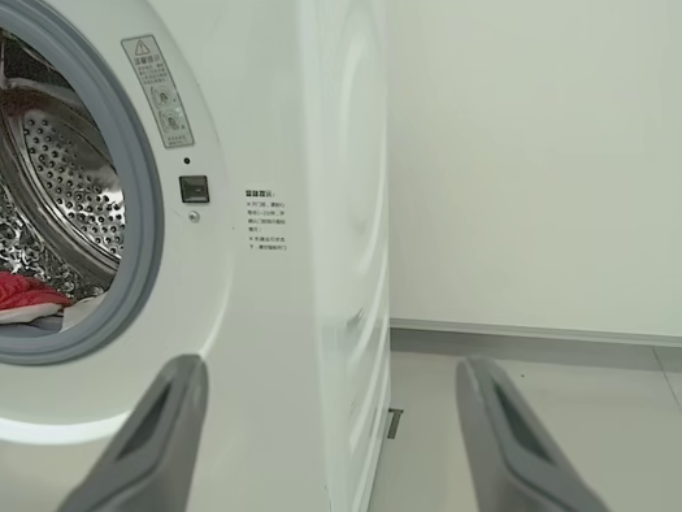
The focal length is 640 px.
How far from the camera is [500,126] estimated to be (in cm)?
104.0

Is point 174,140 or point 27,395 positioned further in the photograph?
point 27,395

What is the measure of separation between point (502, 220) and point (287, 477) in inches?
26.13

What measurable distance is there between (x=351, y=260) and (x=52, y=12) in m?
0.319

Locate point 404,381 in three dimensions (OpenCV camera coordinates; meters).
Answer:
(0.107, 0.221, 1.124)

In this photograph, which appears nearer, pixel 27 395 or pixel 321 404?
pixel 321 404

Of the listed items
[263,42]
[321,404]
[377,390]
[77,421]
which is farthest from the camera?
[377,390]

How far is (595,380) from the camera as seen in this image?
1106mm

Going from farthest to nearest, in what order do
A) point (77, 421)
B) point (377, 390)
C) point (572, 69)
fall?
1. point (572, 69)
2. point (377, 390)
3. point (77, 421)

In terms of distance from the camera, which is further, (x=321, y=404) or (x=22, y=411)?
(x=22, y=411)

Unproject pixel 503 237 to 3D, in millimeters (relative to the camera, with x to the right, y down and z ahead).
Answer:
(260, -29, 1087)

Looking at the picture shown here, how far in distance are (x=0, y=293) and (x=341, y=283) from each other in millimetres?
341

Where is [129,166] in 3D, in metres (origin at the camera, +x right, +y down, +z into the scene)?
(-0.164, -0.068, 0.495)

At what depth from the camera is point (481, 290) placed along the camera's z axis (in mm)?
1120

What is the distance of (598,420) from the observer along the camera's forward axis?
3.244 feet

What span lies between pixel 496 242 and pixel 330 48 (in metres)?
0.645

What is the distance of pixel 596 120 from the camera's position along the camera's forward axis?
3.326 ft

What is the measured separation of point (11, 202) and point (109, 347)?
213 mm

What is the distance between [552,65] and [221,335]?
0.720m

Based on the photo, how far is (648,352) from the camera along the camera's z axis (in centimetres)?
119.1

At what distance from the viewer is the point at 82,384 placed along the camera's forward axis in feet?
1.882

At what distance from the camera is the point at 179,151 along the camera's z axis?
0.490 metres

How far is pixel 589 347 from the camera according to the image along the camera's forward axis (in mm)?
1219
